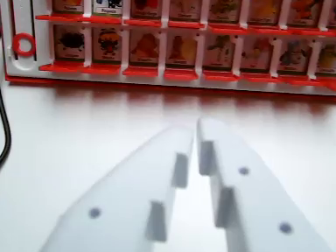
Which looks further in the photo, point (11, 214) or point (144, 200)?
point (11, 214)

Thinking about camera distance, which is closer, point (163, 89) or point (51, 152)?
point (51, 152)

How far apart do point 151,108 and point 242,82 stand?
0.08 meters

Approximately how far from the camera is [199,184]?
23.4 cm

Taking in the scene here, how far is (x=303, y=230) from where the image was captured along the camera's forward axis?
0.06m

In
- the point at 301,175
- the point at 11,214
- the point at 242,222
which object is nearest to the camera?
the point at 242,222

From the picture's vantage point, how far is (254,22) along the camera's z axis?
0.24 m

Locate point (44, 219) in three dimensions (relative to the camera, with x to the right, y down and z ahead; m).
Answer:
(-0.086, 0.065, 0.217)

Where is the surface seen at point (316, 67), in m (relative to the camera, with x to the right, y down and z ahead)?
(0.127, -0.051, 0.258)

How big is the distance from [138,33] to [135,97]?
0.05 m

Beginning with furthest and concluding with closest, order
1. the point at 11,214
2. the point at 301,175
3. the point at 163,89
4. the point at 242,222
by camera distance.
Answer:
the point at 163,89 → the point at 301,175 → the point at 11,214 → the point at 242,222

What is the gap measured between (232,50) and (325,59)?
80 mm

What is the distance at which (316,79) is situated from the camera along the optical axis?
10.08 inches

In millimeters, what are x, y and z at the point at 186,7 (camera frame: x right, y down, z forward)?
(14, -95, 235)

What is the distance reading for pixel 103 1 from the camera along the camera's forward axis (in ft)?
0.77

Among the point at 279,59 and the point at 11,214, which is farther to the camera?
the point at 279,59

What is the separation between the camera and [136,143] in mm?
244

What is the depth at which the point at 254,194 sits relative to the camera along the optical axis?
7.1 centimetres

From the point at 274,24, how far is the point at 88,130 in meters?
0.17

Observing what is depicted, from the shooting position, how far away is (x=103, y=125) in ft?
0.81

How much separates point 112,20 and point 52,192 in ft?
0.45

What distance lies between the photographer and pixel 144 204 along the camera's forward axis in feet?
0.23

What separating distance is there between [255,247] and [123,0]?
0.22 m
